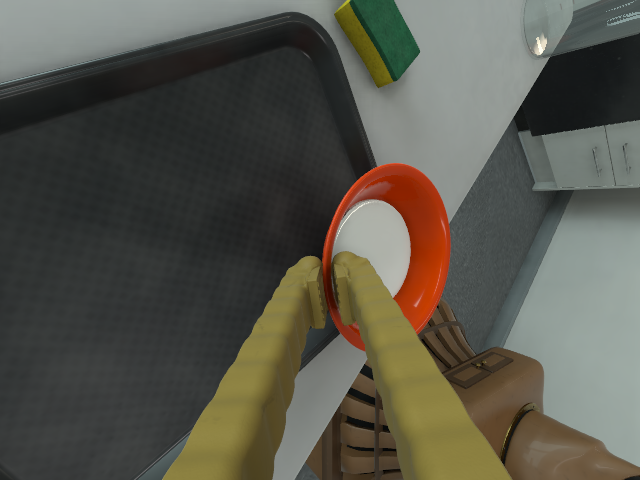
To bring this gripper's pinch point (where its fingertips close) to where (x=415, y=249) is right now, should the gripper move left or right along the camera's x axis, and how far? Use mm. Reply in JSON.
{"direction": "right", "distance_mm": 85}

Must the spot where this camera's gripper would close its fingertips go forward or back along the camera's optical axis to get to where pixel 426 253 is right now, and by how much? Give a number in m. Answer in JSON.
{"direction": "forward", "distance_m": 0.079}

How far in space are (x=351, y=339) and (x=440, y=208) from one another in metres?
0.144

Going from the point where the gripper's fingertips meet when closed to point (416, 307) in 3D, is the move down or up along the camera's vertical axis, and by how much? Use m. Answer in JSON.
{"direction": "down", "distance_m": 0.031}

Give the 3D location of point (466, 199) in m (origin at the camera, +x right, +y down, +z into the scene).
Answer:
(0.809, -0.224, 1.787)

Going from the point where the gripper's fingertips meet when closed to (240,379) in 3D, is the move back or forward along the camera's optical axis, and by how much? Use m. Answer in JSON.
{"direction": "back", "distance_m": 0.122}

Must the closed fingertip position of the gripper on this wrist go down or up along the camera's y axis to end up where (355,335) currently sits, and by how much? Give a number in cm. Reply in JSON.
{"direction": "down", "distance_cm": 4.0}

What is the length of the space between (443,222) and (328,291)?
0.471ft

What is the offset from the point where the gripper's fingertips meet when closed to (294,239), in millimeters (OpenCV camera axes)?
(-30, -32, 57)

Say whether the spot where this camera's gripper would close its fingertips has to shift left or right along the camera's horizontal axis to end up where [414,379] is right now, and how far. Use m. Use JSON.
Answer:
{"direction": "right", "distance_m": 0.021}

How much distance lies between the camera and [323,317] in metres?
0.199

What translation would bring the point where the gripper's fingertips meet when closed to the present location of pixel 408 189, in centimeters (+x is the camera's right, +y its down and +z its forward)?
(6.9, -7.5, 4.9)

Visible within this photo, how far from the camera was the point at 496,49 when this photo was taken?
0.459m

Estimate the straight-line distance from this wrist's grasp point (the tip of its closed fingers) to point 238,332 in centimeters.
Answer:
9.3

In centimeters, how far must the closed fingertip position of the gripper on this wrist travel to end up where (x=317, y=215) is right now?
8.9

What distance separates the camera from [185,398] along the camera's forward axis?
24.5 cm

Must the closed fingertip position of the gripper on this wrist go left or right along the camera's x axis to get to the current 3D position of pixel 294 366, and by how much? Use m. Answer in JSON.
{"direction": "left", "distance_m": 0.019}

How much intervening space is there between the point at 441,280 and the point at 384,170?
5.03 inches

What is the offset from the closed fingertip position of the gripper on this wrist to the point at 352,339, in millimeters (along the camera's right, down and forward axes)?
(16, 42, 5)

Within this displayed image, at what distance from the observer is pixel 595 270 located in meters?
1.962
